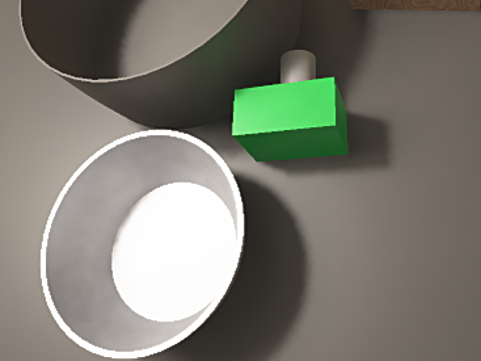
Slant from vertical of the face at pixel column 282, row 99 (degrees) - 90 degrees
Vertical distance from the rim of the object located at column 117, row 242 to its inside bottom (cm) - 4.4 centimeters
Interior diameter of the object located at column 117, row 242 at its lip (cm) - 12.5 centimeters
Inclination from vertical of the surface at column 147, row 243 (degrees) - 90 degrees
